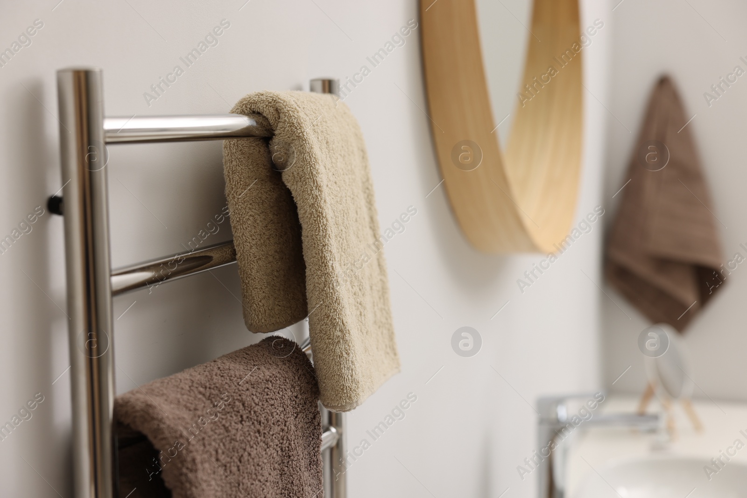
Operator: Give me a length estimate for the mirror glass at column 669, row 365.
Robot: ~16 centimeters
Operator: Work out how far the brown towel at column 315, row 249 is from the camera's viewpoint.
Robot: ~72 centimeters
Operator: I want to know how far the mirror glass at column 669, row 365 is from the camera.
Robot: ~191 centimeters
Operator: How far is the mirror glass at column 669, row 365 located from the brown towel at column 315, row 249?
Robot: ~138 centimeters
